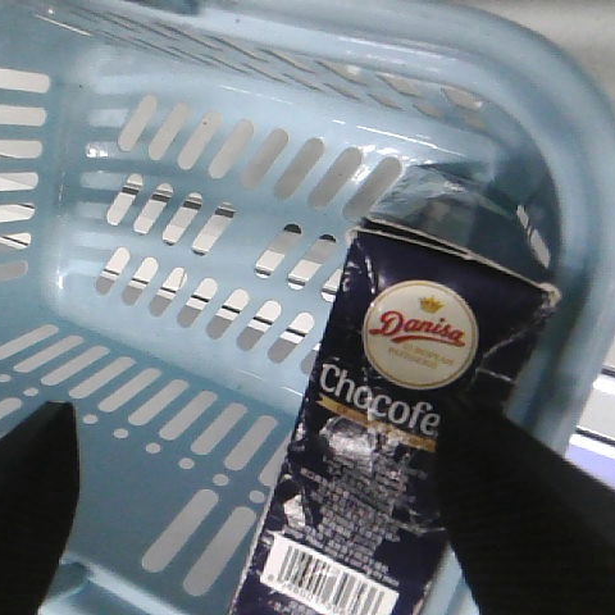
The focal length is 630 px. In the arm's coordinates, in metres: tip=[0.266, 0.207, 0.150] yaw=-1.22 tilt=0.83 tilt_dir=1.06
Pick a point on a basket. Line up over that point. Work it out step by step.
Basket: at (106, 195)
Where the gripper would land: (319, 446)
Error right in the picture ≈ -0.182 m
Error up in the picture ≈ 0.131 m
Picture right, in the arm's axes = (cos(yaw), sin(yaw)) = (cos(-1.22), sin(-1.22)) = (0.344, -0.939)
Picture up, in the arm's axes = (-sin(yaw), cos(yaw)) = (0.939, 0.344)
Move = error right × picture right + error up × picture up = -0.182 × (0.344, -0.939) + 0.131 × (0.939, 0.344) = (0.060, 0.216) m
Goal = tip + move = (0.266, 0.207) + (0.060, 0.216) = (0.326, 0.423) m
Distance to move = √(0.060² + 0.216²) = 0.224 m
Lined up before the move (within 0.02 m)? 0.224 ≥ 0.02, so no
